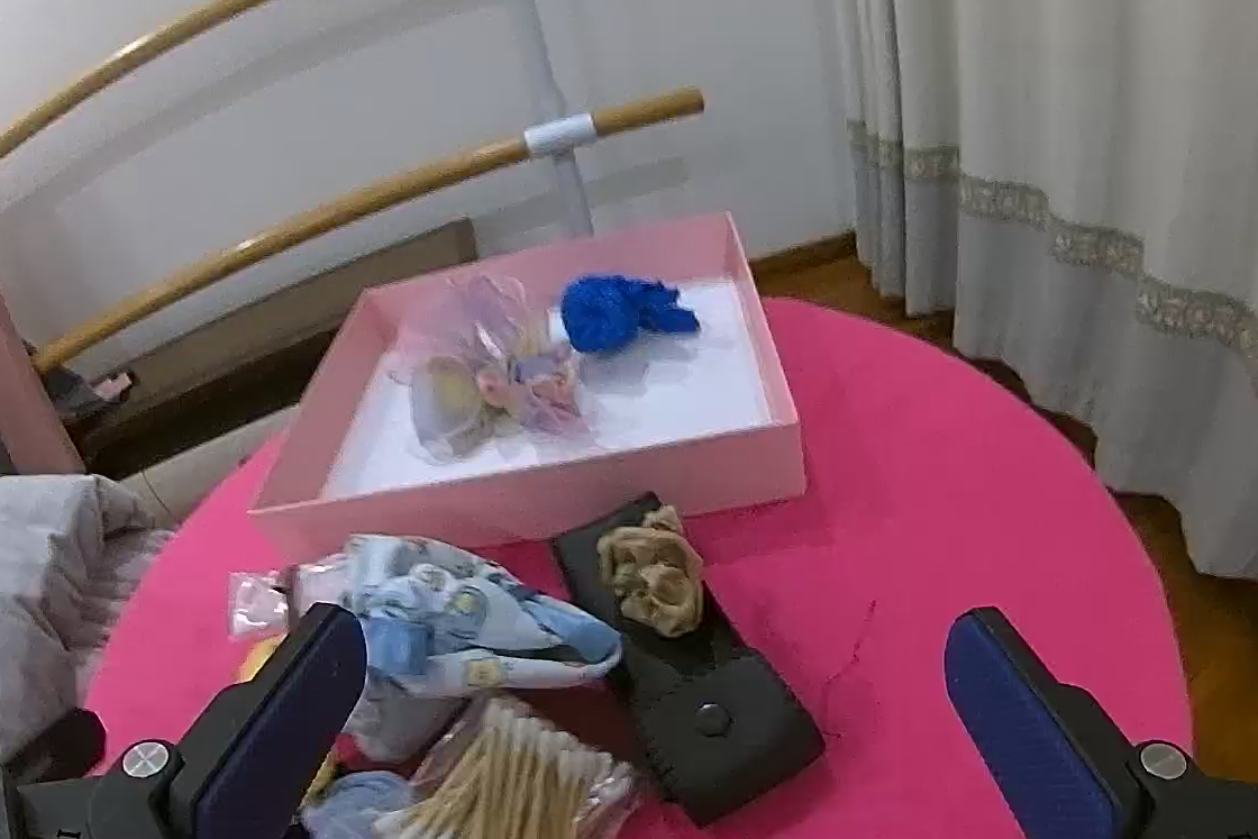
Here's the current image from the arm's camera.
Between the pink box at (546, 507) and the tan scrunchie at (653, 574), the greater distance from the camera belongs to the pink box.
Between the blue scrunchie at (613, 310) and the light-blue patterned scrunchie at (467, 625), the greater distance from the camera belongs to the blue scrunchie.
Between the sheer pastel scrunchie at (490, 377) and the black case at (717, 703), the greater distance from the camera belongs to the sheer pastel scrunchie.
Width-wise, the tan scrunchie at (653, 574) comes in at 4 cm.
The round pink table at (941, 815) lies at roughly 19 cm from the camera.
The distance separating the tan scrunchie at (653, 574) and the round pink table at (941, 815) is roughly 14 cm.
